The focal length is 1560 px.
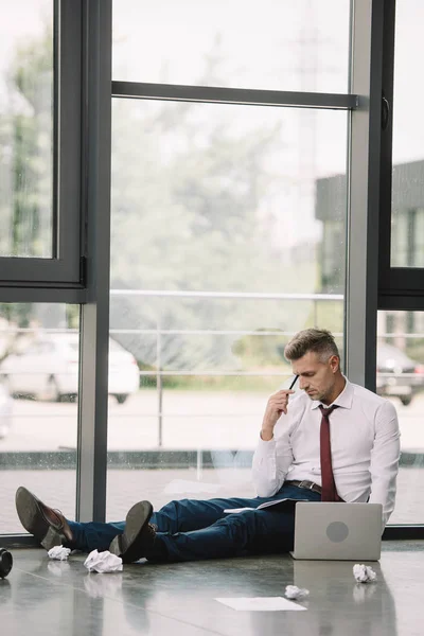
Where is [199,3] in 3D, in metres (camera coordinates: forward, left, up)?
(6.82, 0.05, 1.37)

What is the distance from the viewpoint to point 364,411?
629cm

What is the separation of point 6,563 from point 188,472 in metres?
1.65

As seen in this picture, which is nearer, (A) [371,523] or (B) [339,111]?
(A) [371,523]

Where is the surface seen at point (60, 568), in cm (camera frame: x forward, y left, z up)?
(567, 55, -91)

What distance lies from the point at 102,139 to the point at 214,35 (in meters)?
0.76

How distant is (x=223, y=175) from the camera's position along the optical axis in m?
6.94

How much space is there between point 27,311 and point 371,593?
6.86 ft

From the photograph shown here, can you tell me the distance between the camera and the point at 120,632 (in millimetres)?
4408

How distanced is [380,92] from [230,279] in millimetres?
1060

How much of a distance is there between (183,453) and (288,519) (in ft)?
2.91

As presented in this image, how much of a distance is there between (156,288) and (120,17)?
1.17m

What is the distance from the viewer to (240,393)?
700cm

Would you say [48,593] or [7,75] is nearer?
[48,593]

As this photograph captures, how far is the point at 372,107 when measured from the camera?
22.7ft

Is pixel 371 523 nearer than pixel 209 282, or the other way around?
pixel 371 523

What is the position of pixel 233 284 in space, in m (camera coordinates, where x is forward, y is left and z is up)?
(6.97, -0.10, 0.15)

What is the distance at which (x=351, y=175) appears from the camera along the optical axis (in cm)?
710

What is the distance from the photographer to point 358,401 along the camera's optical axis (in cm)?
632

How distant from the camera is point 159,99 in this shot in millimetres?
6777

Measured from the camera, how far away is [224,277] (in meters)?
6.95
